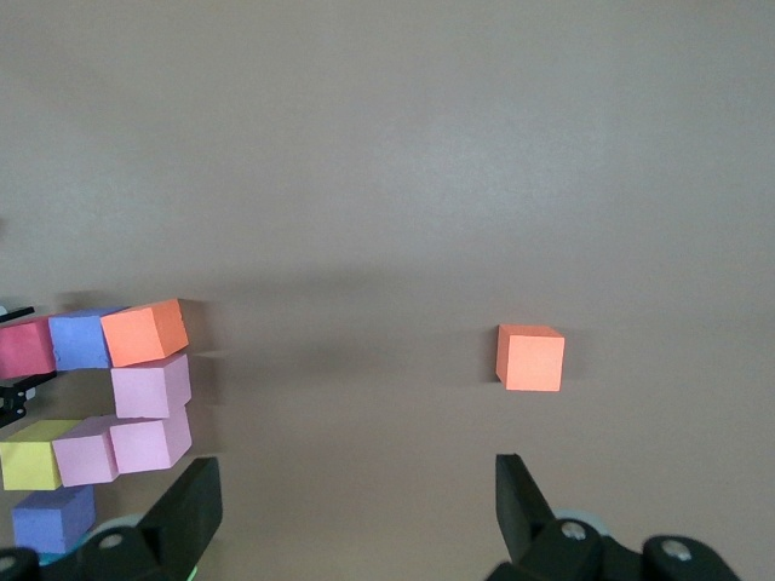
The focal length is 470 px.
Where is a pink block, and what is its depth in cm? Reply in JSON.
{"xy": [147, 444], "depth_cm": 53.7}
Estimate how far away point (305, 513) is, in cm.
61.1
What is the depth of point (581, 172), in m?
0.53
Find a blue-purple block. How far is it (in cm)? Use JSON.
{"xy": [76, 332], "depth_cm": 51.9}
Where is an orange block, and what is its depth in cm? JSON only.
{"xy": [528, 366], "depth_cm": 51.0}
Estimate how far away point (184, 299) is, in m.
0.57
